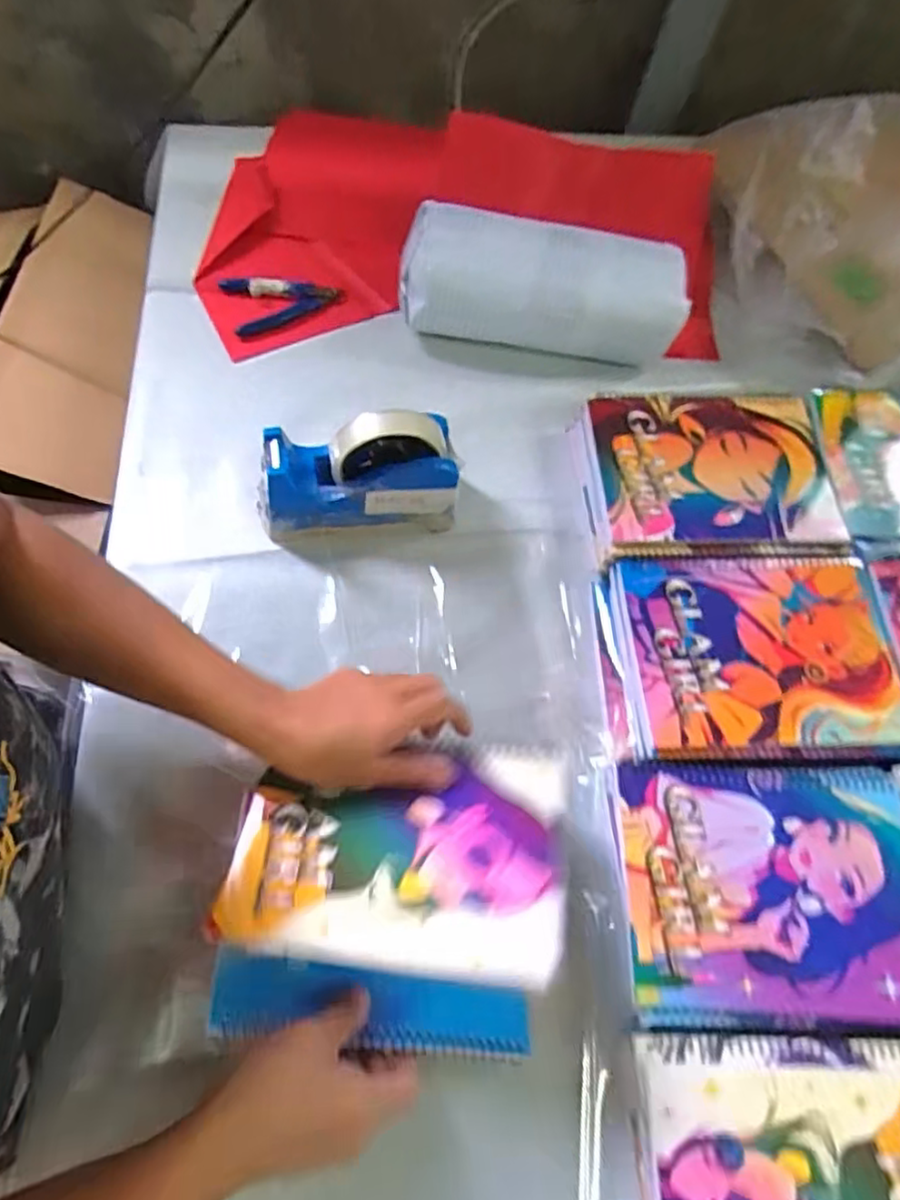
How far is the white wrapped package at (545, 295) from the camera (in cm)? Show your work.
Opposite edges: (400, 263), (690, 311)
Actual size ≈ 28.1 cm
Size in the image = √((690 − 400)² + (311 − 263)²) = 294 px
Focal length ≈ 660 px
Depth = focal length × actual size / size in the image = 660 × 28.1 / 294 = 63.1 cm
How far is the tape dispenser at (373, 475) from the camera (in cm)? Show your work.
Opposite edges: (260, 486), (459, 465)
Actual size ≈ 15.9 cm
Size in the image = √((459 − 260)² + (486 − 465)²) = 200 px
Depth = focal length × actual size / size in the image = 660 × 15.9 / 200 = 52.5 cm
